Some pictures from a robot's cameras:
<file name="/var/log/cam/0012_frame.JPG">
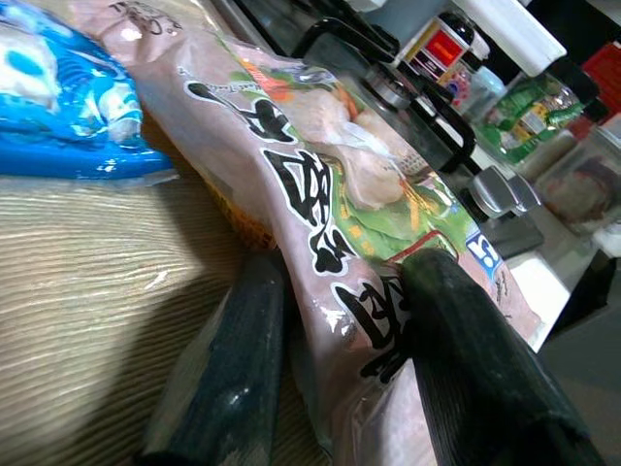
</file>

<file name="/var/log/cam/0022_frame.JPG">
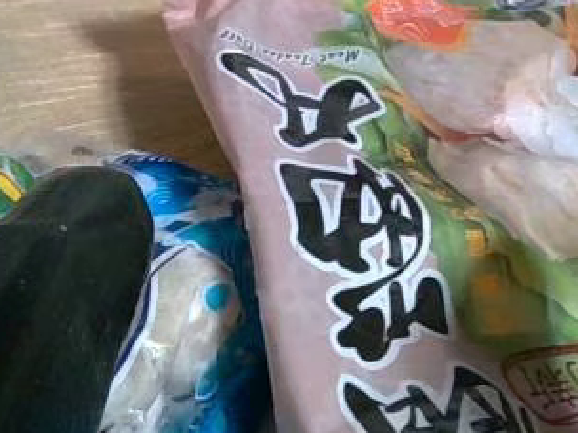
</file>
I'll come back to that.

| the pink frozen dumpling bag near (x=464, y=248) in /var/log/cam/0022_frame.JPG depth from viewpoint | 5.2 inches |
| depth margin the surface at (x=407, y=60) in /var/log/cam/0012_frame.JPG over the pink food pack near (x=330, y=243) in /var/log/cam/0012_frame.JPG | 18.3 inches |
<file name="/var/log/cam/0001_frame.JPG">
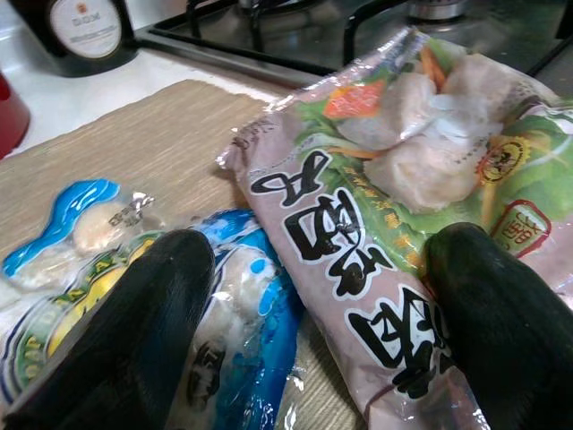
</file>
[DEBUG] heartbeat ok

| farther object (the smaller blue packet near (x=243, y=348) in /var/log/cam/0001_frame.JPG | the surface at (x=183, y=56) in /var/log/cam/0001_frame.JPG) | The surface at (x=183, y=56) in /var/log/cam/0001_frame.JPG |
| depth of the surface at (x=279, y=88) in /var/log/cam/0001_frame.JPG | 10.6 inches |
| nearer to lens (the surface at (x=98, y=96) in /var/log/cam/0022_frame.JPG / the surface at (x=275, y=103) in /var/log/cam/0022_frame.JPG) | The surface at (x=275, y=103) in /var/log/cam/0022_frame.JPG |
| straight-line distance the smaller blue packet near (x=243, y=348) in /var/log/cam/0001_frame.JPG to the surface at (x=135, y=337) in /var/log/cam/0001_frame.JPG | 1.6 inches |
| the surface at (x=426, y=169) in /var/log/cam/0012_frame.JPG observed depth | 7.1 inches |
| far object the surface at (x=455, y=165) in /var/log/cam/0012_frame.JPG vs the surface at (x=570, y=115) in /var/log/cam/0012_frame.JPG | The surface at (x=570, y=115) in /var/log/cam/0012_frame.JPG |
